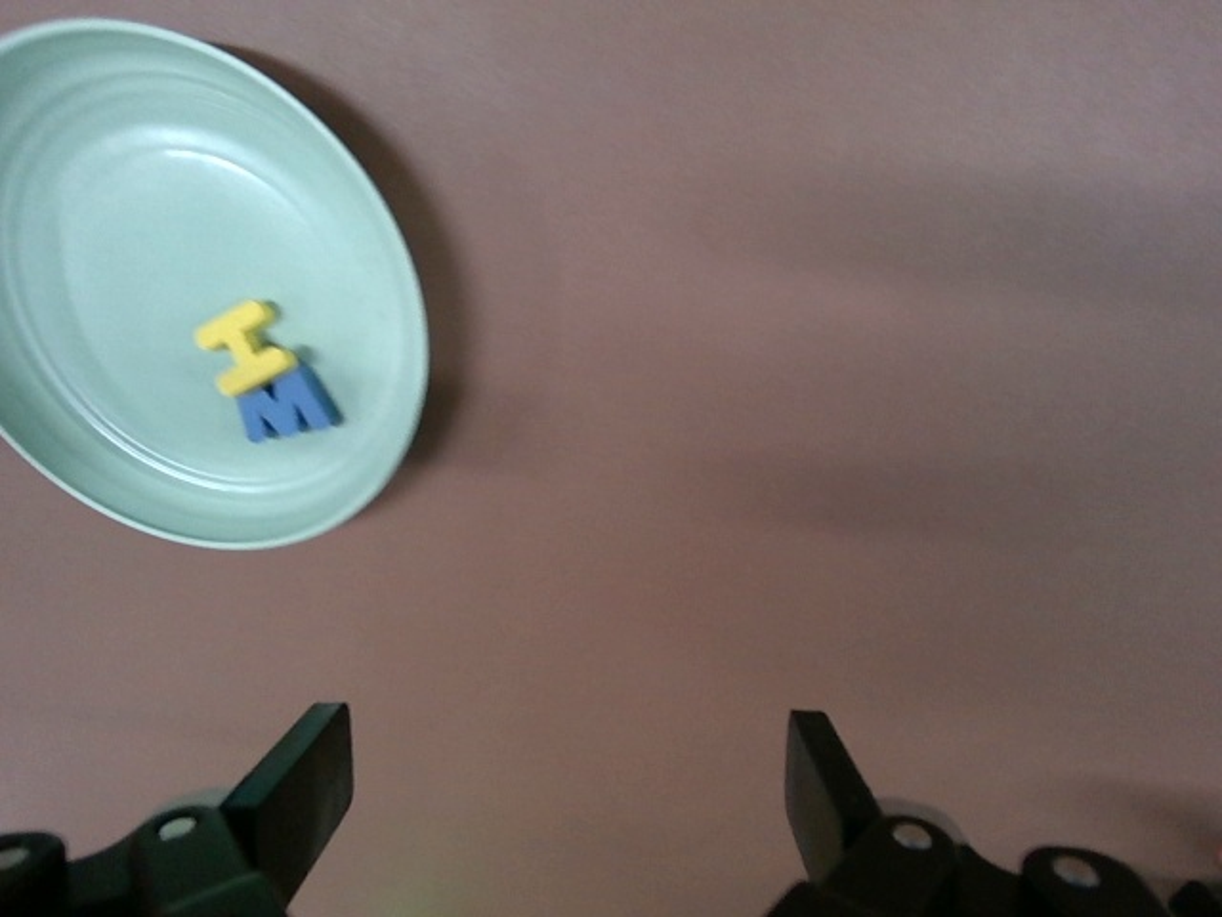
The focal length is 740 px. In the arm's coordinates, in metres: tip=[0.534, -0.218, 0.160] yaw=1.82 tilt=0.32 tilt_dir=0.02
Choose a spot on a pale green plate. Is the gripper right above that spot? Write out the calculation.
Pale green plate: pixel (176, 190)
Where the gripper would land: (619, 460)
Gap right in the picture ≈ -0.167 m
Gap up in the picture ≈ 0.113 m
Picture right, in the arm's axes = (cos(yaw), sin(yaw)) = (cos(1.82), sin(1.82)) = (-0.247, 0.969)
Picture up, in the arm's axes = (-sin(yaw), cos(yaw)) = (-0.969, -0.247)
Move = gap right × picture right + gap up × picture up = -0.167 × (-0.247, 0.969) + 0.113 × (-0.969, -0.247) = (-0.068, -0.190) m
Goal = tip + move = (0.534, -0.218) + (-0.068, -0.190) = (0.466, -0.408) m
Distance to move = √((-0.068)² + (-0.190)²) = 0.202 m
Lined up (within 0.02 m)? 0.202 ≥ 0.02, so no
